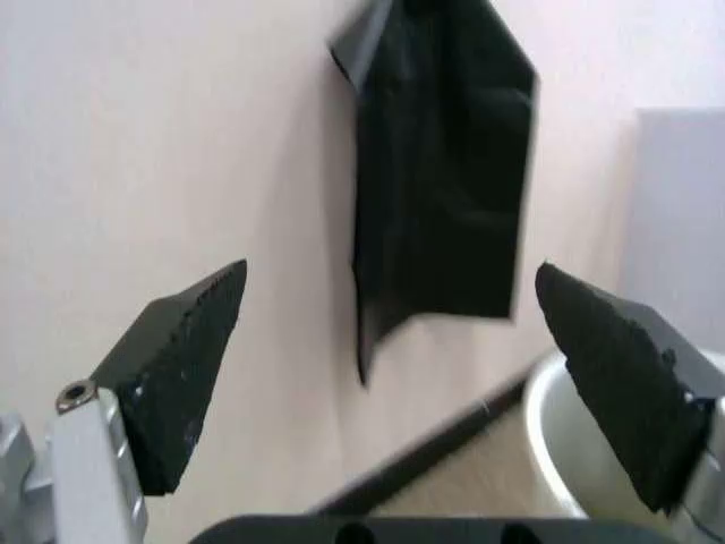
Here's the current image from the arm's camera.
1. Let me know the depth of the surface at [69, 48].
26.6 cm
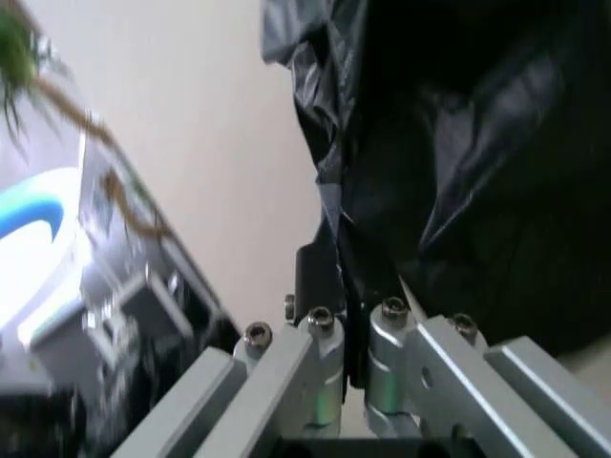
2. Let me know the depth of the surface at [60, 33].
63.3 cm
